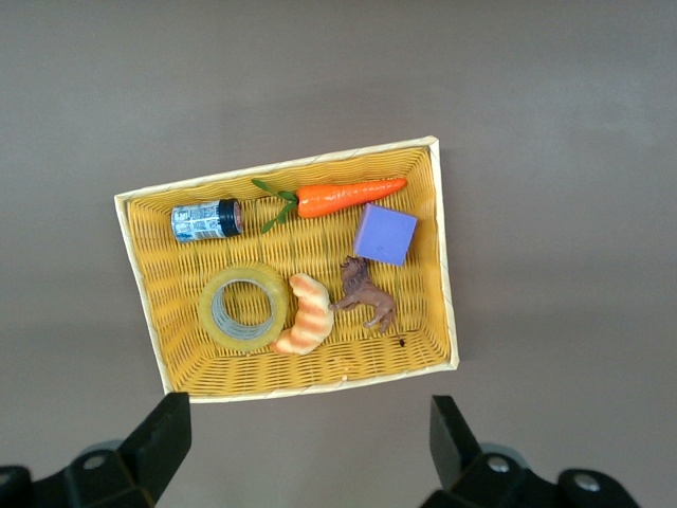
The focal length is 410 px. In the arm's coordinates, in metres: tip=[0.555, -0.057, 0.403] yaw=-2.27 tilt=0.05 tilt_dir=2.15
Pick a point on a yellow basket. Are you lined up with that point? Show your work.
Yellow basket: at (355, 357)
Going straight down, the gripper lands at: (334, 252)
Error right in the image ≈ 0.028 m
Error up in the image ≈ -0.139 m
Image right, in the arm's axes = (cos(yaw), sin(yaw)) = (cos(-2.27), sin(-2.27)) = (-0.644, -0.765)
Image up, in the arm's axes = (-sin(yaw), cos(yaw)) = (0.765, -0.644)
Move = error right · image right + error up · image up = 0.028 · (-0.644, -0.765) + (-0.139) · (0.765, -0.644) = (-0.124, 0.068) m
Target = tip + move = (0.555, -0.057) + (-0.124, 0.068) = (0.431, 0.011) m
Length of the move = √((-0.124)² + 0.068²) = 0.141 m
Lined up (within 0.02 m)? 0.141 ≥ 0.02, so no
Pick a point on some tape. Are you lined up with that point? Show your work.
Tape: at (231, 333)
Going straight down, the gripper lands at: (334, 252)
Error right in the image ≈ -0.135 m
Error up in the image ≈ -0.099 m
Image right, in the arm's axes = (cos(yaw), sin(yaw)) = (cos(-2.27), sin(-2.27)) = (-0.644, -0.765)
Image up, in the arm's axes = (-sin(yaw), cos(yaw)) = (0.765, -0.644)
Move = error right · image right + error up · image up = -0.135 · (-0.644, -0.765) + (-0.099) · (0.765, -0.644) = (0.011, 0.167) m
Target = tip + move = (0.555, -0.057) + (0.011, 0.167) = (0.566, 0.110) m
Length of the move = √(0.011² + 0.167²) = 0.167 m
Lined up (within 0.02 m)? 0.167 ≥ 0.02, so no
